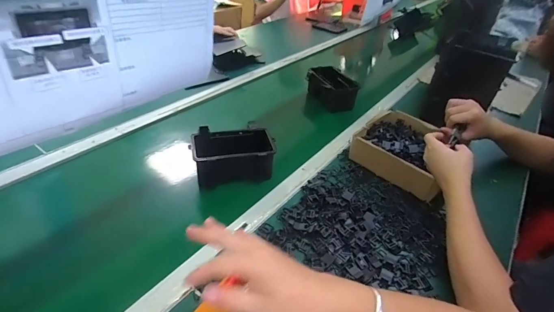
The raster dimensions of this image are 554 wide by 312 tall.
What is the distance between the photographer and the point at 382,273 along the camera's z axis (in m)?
0.54

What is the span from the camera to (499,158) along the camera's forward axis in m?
0.84

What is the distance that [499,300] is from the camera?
44.0 centimetres

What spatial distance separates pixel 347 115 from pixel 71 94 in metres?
0.81

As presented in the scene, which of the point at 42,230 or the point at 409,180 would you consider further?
the point at 42,230

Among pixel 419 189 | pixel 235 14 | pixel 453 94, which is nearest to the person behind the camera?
pixel 419 189

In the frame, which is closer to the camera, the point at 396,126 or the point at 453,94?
the point at 396,126

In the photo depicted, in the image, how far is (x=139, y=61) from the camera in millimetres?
313

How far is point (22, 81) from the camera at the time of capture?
247 millimetres

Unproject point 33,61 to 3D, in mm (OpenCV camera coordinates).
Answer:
(-186, -72, 247)

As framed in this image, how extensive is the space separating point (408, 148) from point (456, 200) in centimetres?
23.8

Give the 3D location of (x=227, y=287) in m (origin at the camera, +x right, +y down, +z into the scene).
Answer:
(-0.046, 0.124, 0.304)

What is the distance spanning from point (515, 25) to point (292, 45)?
1.07m

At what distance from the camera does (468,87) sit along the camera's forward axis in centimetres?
87.1

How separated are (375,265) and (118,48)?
0.49 metres

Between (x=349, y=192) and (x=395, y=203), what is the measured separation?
0.318 feet

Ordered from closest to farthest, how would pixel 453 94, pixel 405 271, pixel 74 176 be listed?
pixel 405 271 → pixel 453 94 → pixel 74 176

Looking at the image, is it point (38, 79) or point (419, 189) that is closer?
point (38, 79)

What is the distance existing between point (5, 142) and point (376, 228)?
22.14 inches

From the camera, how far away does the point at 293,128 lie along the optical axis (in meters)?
0.99

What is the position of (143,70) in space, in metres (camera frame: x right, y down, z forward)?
(-0.133, -0.085, 0.322)

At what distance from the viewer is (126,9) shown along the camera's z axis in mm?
283

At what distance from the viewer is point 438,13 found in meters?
1.94
